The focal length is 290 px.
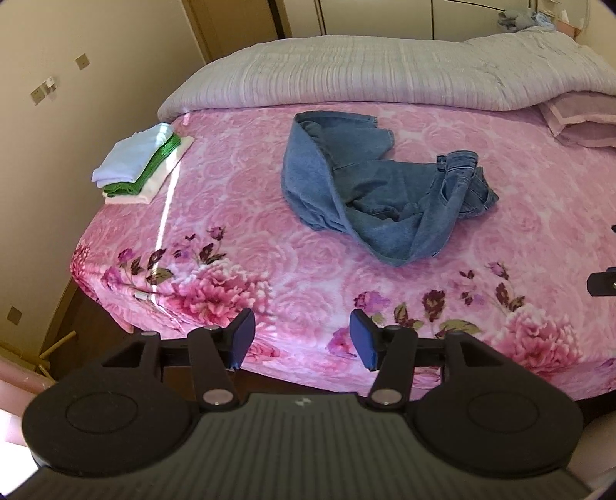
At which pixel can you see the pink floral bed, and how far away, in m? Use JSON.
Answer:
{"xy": [239, 237], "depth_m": 0.625}

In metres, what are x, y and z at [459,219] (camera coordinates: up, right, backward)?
(0.076, 0.314, -0.559)

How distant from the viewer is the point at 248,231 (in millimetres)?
632

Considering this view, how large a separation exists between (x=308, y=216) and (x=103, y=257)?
1.850 ft

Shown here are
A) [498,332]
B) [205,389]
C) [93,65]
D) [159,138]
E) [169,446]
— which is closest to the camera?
[169,446]

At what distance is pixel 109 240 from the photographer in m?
0.685

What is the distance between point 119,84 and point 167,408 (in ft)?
7.720

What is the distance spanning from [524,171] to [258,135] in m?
0.799

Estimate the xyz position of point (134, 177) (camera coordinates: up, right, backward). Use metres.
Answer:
(0.213, -0.478, -0.678)

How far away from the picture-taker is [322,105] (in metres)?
0.904

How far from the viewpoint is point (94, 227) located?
0.736 m

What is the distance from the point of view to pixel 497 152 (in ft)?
2.190

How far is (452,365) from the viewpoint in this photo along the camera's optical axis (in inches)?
2.93

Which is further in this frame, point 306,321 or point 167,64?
point 167,64

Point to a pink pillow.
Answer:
(576, 118)

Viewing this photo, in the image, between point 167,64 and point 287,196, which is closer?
point 287,196

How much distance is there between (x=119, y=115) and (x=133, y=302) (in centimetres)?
177.5

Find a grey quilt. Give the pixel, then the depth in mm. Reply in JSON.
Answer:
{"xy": [385, 72], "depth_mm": 807}

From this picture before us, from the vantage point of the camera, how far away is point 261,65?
3.106 feet

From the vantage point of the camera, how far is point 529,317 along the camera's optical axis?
419 millimetres
